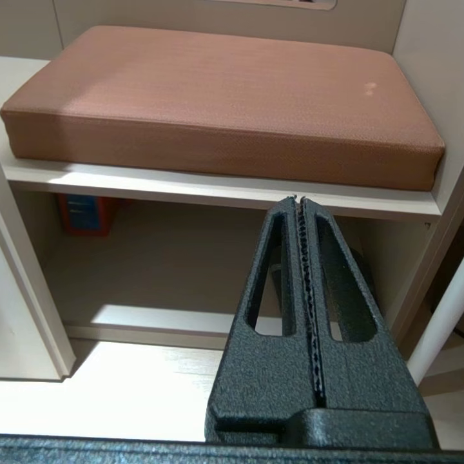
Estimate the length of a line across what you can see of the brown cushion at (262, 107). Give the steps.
Actual size: about 67.4 cm
Opposite edges: (20, 88), (430, 121)
Apparent size = sqrt((430 - 20)^2 + (121 - 88)^2) = 411 px
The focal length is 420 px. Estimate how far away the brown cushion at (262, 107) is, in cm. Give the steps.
Distance from the camera = focal length * actual size / apparent size = 420 * 67.4 / 411 = 68.9 cm
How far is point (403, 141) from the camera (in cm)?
63.7
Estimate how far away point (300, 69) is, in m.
0.806
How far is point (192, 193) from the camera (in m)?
0.647
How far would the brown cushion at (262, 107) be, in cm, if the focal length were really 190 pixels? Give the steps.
Distance from the camera = focal length * actual size / apparent size = 190 * 67.4 / 411 = 31.2 cm
